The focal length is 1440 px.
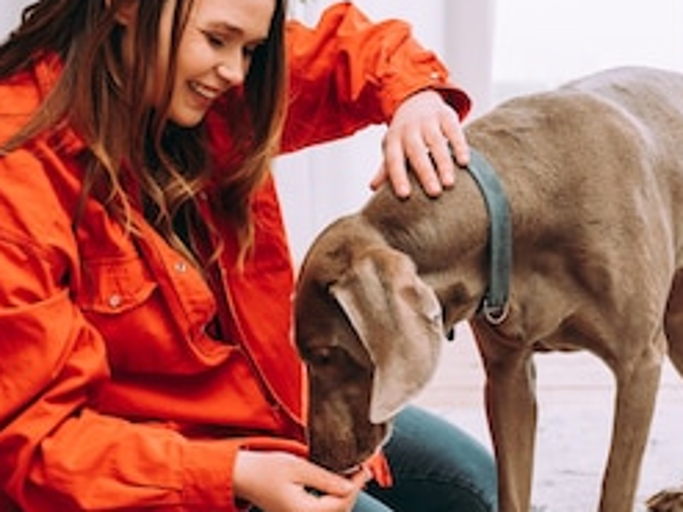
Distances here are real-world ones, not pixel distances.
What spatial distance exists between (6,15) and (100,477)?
8.53 feet

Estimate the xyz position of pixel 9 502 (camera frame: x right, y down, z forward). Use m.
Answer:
(-0.40, 0.30, 1.83)

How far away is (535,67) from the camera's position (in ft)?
19.3

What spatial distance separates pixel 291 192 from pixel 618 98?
2978mm

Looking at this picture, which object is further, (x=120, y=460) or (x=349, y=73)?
(x=349, y=73)

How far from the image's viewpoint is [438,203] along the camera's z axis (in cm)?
173

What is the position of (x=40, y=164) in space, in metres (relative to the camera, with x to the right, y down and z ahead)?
(-0.34, -0.11, 1.72)

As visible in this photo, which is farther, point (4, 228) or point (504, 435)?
point (504, 435)

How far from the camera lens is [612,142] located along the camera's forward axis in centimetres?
187

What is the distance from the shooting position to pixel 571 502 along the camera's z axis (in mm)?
2523

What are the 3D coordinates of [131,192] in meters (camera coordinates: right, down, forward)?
(-0.25, -0.08, 1.81)

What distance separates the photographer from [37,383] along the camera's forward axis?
1610 millimetres

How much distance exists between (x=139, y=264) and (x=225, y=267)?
15cm

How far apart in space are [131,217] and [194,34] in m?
0.23

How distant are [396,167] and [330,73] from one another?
361mm

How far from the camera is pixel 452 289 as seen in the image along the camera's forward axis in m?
1.74

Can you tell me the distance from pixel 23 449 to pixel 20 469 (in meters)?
0.03

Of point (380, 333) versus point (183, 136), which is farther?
point (183, 136)

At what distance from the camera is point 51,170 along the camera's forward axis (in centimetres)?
174

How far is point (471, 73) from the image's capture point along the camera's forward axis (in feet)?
16.4

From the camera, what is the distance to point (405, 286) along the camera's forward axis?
5.17 ft
